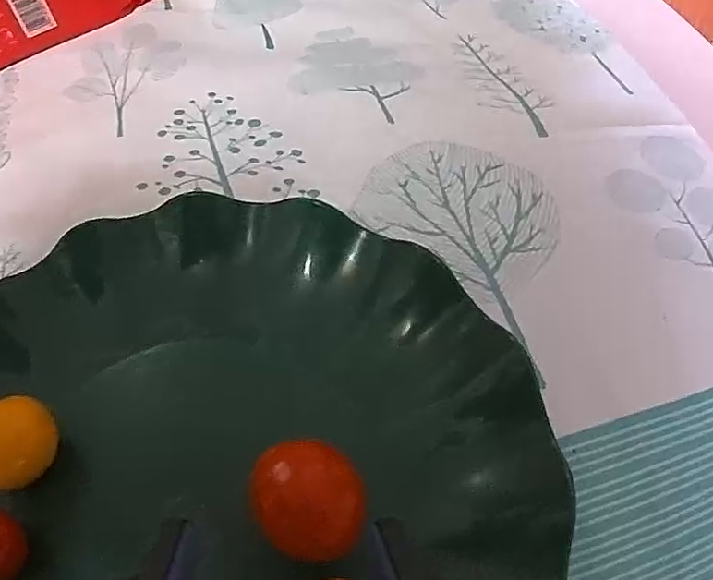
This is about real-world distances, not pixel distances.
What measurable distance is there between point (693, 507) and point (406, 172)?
0.611 ft

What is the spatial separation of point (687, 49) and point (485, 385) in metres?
0.344

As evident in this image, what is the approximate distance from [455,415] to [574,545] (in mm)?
64

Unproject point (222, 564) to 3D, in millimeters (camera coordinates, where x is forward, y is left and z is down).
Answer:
(158, 41, 86)

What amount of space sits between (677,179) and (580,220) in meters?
0.078

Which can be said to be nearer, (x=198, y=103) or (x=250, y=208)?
(x=250, y=208)

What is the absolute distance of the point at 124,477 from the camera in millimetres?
172

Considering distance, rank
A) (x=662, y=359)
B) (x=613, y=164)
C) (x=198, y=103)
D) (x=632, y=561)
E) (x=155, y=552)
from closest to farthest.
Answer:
(x=155, y=552)
(x=632, y=561)
(x=662, y=359)
(x=613, y=164)
(x=198, y=103)

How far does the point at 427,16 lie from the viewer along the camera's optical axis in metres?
0.334

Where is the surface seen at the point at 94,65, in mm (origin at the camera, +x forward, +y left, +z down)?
(315, 159, -151)

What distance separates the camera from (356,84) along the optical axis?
0.955ft

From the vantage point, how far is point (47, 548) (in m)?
0.158

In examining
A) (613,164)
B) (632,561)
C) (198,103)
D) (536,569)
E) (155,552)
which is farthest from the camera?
(198,103)

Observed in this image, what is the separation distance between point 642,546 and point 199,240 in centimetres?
20.0

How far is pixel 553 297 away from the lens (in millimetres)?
222

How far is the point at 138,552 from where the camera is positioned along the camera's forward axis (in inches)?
6.26

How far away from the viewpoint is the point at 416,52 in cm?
31.0

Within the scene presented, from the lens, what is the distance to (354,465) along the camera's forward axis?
17.5 cm

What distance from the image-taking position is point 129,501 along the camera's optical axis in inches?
6.61

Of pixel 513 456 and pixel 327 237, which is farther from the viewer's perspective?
pixel 327 237

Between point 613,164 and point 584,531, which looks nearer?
point 584,531

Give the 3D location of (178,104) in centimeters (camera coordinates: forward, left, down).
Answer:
(28.7, 9.3, -10.4)

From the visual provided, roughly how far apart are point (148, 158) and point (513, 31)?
0.236m
